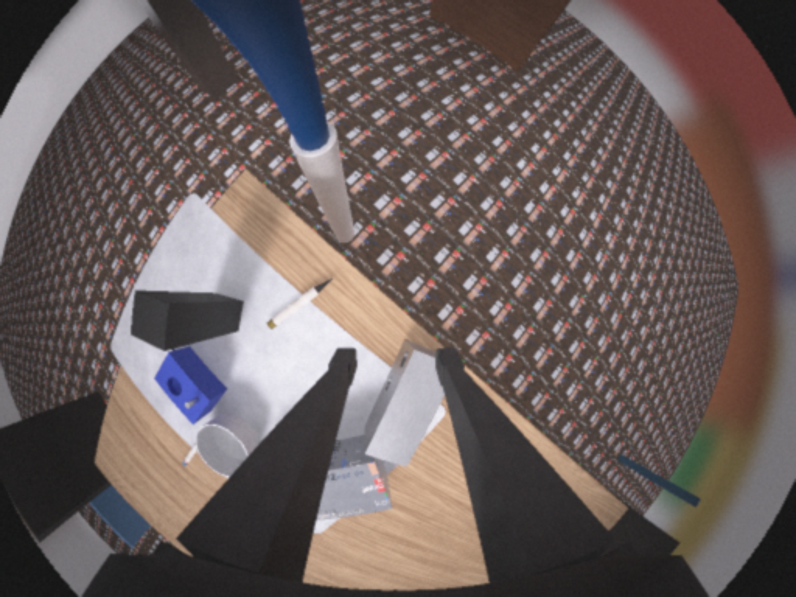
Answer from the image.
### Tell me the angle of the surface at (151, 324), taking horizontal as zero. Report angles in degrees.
0

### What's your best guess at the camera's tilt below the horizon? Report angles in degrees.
84

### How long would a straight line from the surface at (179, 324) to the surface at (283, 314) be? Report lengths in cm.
19

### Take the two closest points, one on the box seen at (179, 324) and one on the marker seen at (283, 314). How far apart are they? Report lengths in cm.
6

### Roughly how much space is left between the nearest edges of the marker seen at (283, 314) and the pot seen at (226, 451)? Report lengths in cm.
20

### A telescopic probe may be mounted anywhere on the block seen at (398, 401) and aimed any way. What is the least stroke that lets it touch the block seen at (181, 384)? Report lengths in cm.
27

